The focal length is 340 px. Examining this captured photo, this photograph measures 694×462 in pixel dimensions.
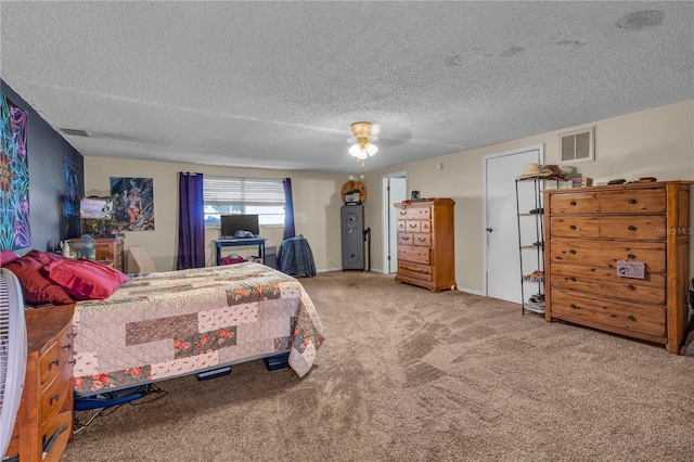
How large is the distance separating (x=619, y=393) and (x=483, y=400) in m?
0.92

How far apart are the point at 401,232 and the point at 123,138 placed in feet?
13.8

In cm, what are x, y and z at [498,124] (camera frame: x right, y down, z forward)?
(164, -116, 367)

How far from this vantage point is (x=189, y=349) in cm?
227

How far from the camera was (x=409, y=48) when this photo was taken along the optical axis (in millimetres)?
1980

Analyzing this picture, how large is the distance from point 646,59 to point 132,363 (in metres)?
3.80

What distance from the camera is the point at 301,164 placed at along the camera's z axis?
6.11 metres

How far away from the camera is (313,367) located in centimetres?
267

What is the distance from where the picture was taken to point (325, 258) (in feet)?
24.1

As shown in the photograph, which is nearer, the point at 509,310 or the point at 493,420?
the point at 493,420

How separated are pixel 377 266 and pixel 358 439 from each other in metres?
5.43

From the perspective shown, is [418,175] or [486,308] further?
[418,175]

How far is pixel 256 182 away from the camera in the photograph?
666cm

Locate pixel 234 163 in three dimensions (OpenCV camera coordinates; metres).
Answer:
(-1.95, -1.18, 5.89)

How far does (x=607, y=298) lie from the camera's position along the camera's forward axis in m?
3.21

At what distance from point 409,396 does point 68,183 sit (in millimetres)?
4594

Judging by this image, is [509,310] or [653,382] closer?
[653,382]

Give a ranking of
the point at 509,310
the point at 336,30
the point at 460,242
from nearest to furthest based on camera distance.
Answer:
1. the point at 336,30
2. the point at 509,310
3. the point at 460,242

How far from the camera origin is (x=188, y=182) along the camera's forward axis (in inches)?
232

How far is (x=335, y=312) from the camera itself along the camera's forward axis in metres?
4.15

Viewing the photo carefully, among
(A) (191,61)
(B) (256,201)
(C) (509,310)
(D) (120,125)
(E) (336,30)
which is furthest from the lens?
(B) (256,201)

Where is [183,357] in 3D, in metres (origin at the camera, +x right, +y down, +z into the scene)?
(-1.08, 0.84, 2.25)

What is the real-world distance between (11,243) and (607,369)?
173 inches
